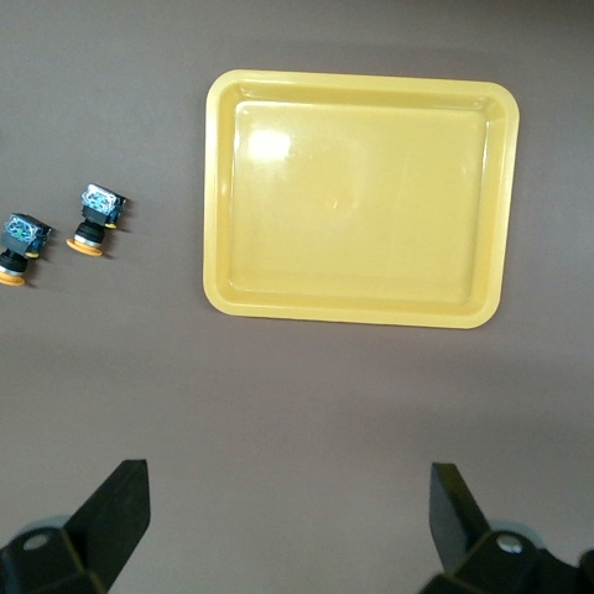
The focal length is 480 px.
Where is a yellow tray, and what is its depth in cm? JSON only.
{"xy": [357, 191], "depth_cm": 55.1}
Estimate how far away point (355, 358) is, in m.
0.580
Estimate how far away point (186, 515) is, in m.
0.618
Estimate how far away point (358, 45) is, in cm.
52.8
